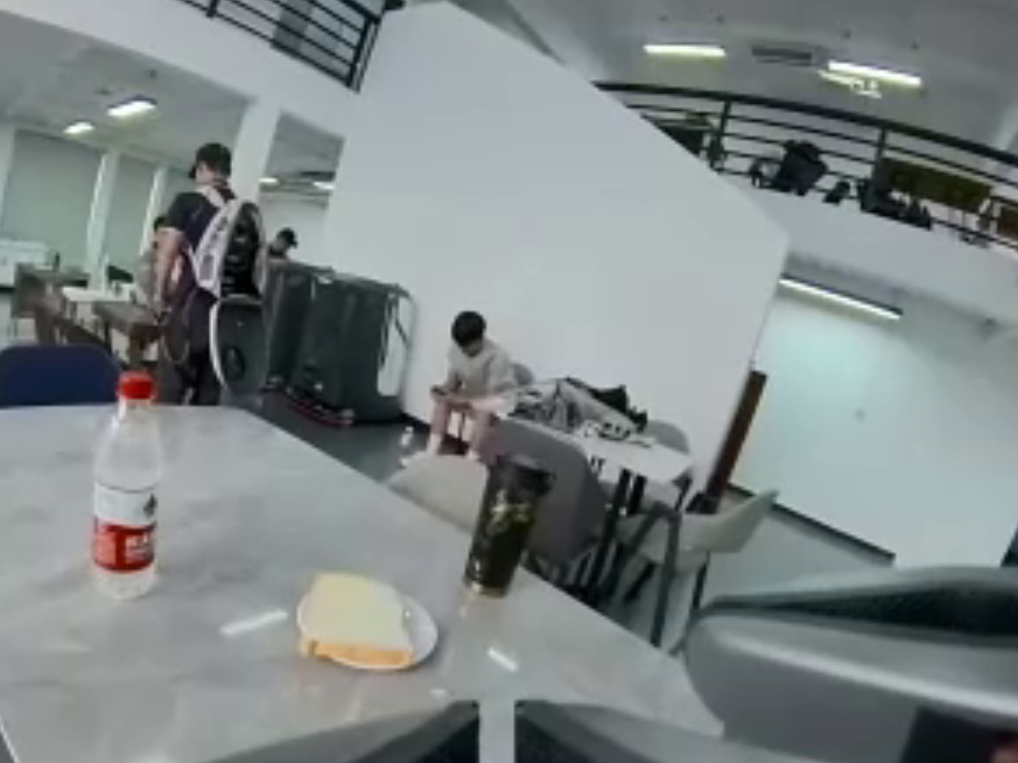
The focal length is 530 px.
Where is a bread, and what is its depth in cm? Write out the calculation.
Pixel: (355, 624)
Edges: (299, 621), (404, 621)
Size in the image = 404 - 299 = 105 px
Real size: about 11.1 cm
Distance from the camera = focal length * real size / size in the image = 530 * 11.1 / 105 = 56.0 cm
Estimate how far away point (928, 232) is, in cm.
328.9
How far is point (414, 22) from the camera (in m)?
3.86
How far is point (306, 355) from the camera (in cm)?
365.5
